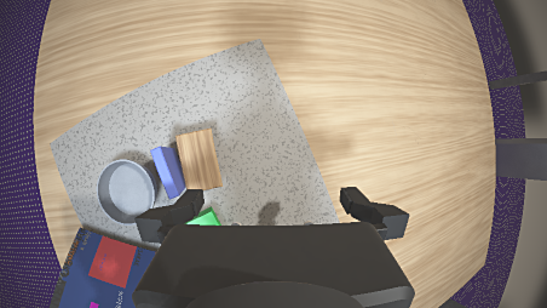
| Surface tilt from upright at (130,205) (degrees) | 90 |
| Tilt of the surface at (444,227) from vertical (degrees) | 90 |
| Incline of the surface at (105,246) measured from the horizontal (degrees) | 51 |
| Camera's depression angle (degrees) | 75 |
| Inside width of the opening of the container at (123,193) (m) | 0.058 |
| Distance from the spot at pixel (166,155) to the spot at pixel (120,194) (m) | 0.090 |
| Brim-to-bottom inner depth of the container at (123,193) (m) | 0.021 |
